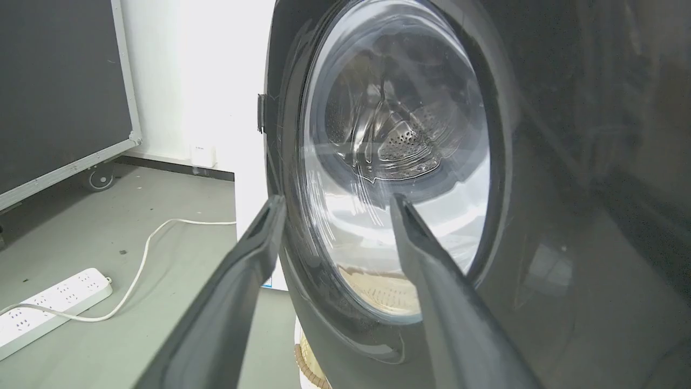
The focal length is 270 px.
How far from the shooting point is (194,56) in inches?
36.03

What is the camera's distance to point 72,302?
550 mm

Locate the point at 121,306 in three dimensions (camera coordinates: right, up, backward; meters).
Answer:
(-0.511, -0.271, -0.589)

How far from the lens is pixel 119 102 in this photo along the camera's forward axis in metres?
0.902

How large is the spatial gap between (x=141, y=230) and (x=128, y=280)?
8.23 inches

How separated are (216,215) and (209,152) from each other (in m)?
0.299

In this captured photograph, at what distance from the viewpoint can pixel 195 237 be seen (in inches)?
32.04

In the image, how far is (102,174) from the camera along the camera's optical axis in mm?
951

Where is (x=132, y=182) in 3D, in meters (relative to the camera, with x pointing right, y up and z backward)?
(-0.847, 0.024, -1.042)

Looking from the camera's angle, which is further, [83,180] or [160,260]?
[83,180]

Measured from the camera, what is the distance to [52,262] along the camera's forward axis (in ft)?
2.174

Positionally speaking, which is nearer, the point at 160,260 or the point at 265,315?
the point at 265,315

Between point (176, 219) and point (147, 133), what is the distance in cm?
45.2

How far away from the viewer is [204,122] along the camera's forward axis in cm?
103.0

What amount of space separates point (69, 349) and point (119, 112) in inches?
30.38

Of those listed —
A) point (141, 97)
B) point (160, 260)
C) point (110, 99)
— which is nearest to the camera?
point (160, 260)

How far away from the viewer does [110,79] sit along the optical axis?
0.849 metres

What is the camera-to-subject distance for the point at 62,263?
0.664 metres

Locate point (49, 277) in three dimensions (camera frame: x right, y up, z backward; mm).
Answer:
(-736, -224, -622)

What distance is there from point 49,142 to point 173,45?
48.3cm

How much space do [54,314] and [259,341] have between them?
0.438m

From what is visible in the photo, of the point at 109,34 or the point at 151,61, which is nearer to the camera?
the point at 109,34

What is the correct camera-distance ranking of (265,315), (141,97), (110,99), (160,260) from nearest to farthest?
(265,315)
(160,260)
(110,99)
(141,97)
